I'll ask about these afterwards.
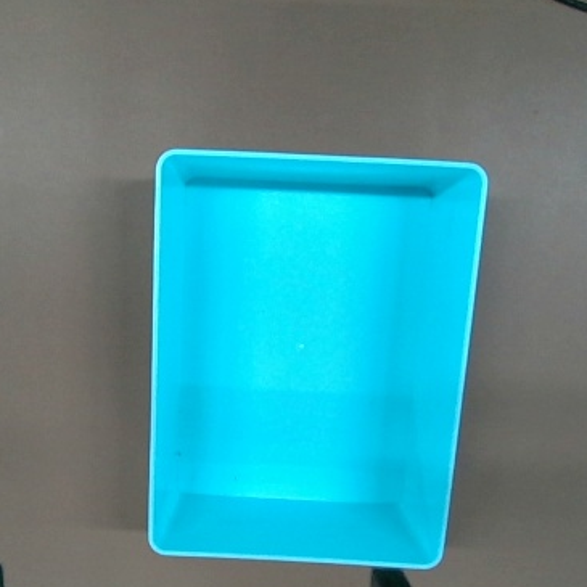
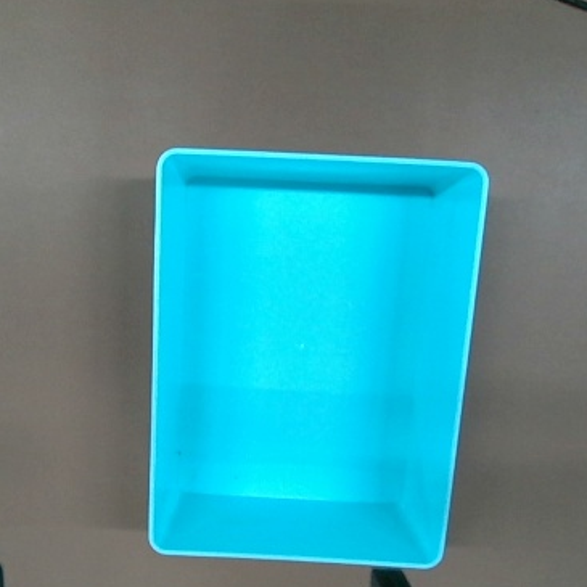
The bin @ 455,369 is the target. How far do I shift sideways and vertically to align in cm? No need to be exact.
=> right 18, up 1
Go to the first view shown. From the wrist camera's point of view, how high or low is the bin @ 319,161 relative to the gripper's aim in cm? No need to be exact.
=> up 16
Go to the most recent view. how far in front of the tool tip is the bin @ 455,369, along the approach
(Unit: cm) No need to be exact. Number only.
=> 31
